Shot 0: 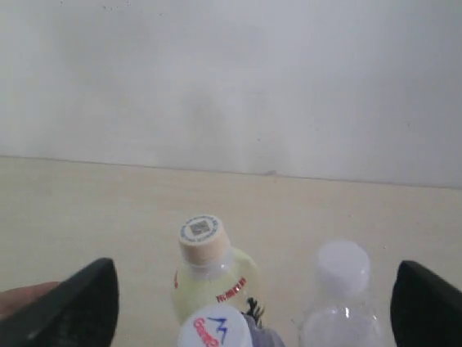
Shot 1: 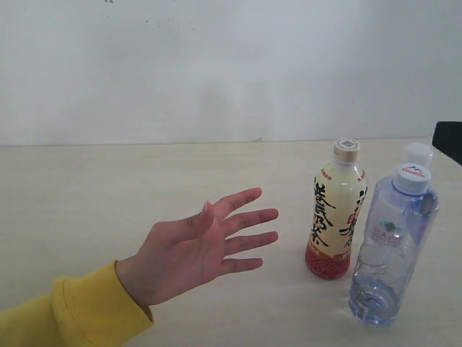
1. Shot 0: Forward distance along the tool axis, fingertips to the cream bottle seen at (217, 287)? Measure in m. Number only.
0.118
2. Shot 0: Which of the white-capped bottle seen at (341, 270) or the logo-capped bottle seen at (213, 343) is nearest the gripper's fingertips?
logo-capped bottle
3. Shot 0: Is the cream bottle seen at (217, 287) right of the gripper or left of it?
left
